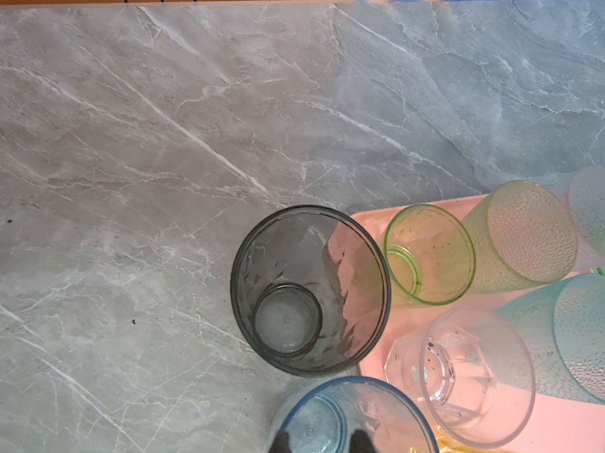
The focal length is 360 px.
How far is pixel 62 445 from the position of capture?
0.859ft

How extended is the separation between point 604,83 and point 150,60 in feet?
1.863

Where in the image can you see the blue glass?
(400,432)

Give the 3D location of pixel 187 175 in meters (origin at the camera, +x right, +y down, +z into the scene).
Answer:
(-0.105, -0.043, 0.345)

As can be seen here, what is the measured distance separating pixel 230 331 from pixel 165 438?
86 millimetres

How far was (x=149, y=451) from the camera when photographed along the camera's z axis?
0.267m

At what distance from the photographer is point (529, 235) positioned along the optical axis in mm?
256

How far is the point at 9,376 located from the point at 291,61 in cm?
36.4

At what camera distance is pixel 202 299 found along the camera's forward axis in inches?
12.16

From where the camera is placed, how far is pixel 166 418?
0.276 m

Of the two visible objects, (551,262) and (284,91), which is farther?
(284,91)

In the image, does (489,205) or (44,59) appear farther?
(44,59)

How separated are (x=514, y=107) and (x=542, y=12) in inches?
6.91

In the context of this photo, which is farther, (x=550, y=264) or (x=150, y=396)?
(x=150, y=396)

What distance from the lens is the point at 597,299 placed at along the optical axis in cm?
22.9

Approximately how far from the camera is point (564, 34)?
49.4 centimetres

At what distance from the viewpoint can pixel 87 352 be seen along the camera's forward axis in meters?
0.284

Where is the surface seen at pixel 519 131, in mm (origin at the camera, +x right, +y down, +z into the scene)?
(260, -106, 423)
